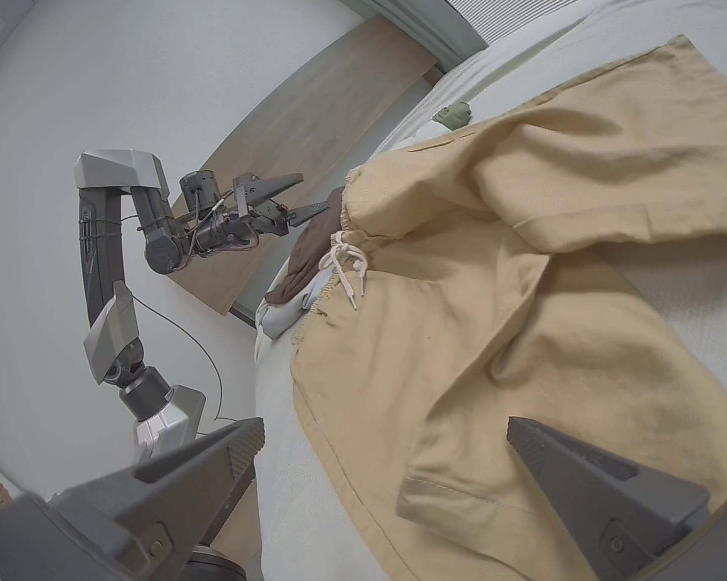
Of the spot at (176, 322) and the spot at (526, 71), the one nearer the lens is the spot at (526, 71).
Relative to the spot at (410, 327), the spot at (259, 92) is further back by 26.0 in.
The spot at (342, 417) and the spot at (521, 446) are 5.6 in apart.
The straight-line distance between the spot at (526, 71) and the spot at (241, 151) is 35.8 in.
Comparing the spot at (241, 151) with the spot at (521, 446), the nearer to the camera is the spot at (521, 446).
